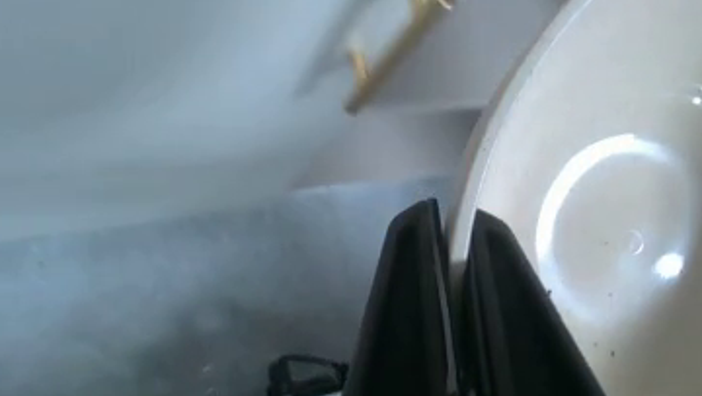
What is the depth value of the surface at (84, 215) (m)? No need to be exact. Format: JSON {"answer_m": 0.68}
From where this photo was taken, how far away is the surface at (112, 328) (m)? No need to be exact. Format: JSON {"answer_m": 0.86}
Please determine whether the surface at (201, 320) is closer to the camera than the surface at (309, 84). Format: JSON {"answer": false}
Which is the closer of the two, the surface at (49, 359) or the surface at (41, 75)? Format: JSON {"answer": "surface at (41, 75)"}
